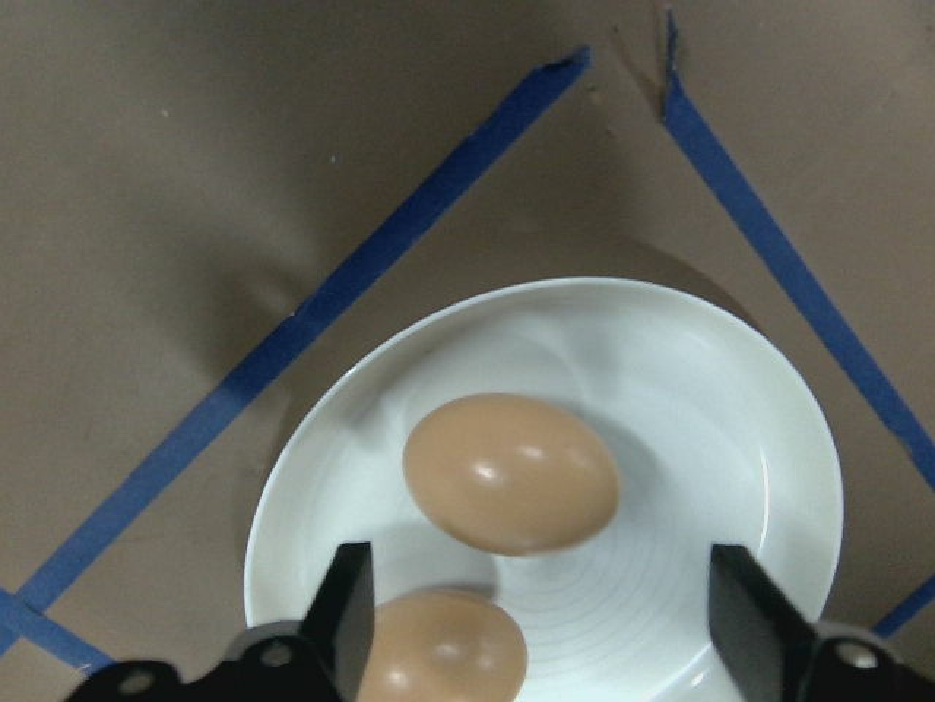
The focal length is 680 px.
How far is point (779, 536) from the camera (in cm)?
22.9
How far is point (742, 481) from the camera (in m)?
0.22
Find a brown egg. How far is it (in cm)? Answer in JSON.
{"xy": [507, 471], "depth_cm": 18.7}
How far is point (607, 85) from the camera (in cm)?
18.4
